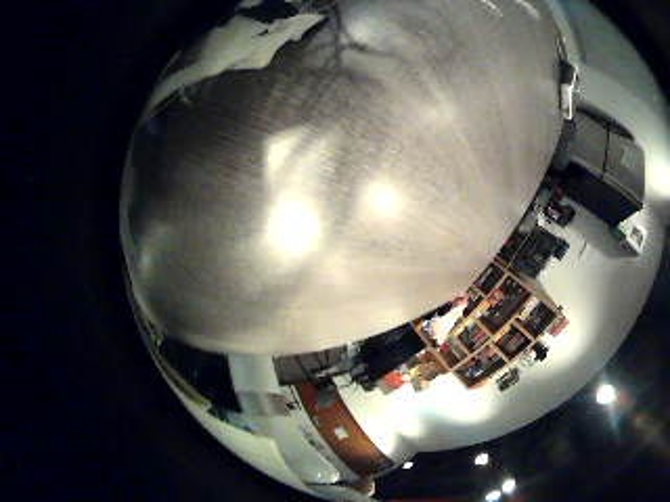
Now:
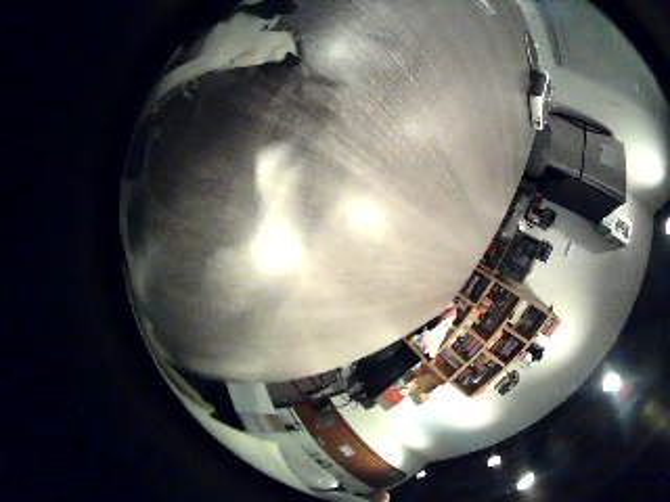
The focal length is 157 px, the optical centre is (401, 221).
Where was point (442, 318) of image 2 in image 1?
[453, 306]
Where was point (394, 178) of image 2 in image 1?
[462, 120]
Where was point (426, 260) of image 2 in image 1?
[468, 223]
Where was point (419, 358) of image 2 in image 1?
[425, 345]
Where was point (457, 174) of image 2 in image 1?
[505, 137]
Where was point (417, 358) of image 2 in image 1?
[423, 344]
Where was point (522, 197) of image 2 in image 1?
[543, 192]
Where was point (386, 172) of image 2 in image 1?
[457, 111]
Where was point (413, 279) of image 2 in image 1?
[454, 242]
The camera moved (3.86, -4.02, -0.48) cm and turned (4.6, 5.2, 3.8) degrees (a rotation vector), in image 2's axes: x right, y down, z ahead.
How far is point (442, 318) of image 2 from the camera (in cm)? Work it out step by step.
Match in image 1: (453, 306)
Lens distortion: too large to triangulate
Depth ≈ 123.9 cm
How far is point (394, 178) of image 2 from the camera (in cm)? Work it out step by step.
Match in image 1: (462, 120)
Lens distortion: too large to triangulate
Depth ≈ 12.1 cm
